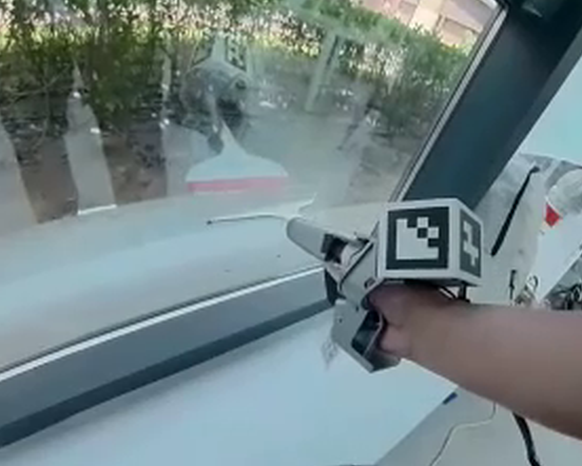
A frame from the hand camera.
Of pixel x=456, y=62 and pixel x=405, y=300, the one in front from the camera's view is pixel x=405, y=300.
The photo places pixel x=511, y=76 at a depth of 0.431 m.
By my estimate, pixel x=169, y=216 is 0.428 m from the camera.
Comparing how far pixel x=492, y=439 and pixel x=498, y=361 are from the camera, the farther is pixel x=492, y=439.
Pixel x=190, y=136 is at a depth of 0.378 m.
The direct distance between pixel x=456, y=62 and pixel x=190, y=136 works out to 0.439 m.
